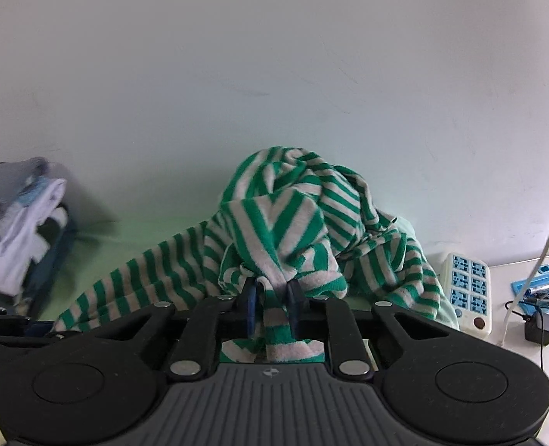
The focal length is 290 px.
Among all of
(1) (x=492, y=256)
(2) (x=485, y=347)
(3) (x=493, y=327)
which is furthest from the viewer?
(1) (x=492, y=256)

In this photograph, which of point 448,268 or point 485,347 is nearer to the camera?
point 485,347

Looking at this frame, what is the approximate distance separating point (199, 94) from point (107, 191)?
0.647ft

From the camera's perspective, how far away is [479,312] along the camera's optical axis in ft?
1.132

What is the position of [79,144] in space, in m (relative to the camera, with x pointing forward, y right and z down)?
(0.314, -0.262, -0.104)

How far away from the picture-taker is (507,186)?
38.1cm

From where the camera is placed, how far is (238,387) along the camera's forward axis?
2.08 inches

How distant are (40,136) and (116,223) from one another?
18.2 centimetres

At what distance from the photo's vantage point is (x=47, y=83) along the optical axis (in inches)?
9.97

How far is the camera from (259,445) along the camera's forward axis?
0.125ft

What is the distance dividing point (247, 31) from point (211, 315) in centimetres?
28.5

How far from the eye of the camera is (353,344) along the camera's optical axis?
68 mm

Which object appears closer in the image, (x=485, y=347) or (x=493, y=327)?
(x=485, y=347)

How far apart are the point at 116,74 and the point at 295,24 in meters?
0.210

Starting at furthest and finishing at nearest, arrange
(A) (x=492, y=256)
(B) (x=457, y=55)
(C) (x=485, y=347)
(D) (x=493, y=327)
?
(A) (x=492, y=256), (D) (x=493, y=327), (B) (x=457, y=55), (C) (x=485, y=347)

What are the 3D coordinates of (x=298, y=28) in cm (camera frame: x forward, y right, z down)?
(25.3, 2.6, -20.4)

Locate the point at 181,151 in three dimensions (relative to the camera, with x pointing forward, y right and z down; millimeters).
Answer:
(336, -115, -88)

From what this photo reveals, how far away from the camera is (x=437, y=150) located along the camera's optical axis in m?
0.344

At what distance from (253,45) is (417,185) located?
0.288 m

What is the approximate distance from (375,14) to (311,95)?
125 mm

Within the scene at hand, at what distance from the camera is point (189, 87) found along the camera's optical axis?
28.8cm

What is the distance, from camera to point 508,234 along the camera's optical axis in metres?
0.447

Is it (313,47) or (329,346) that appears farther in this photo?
(313,47)
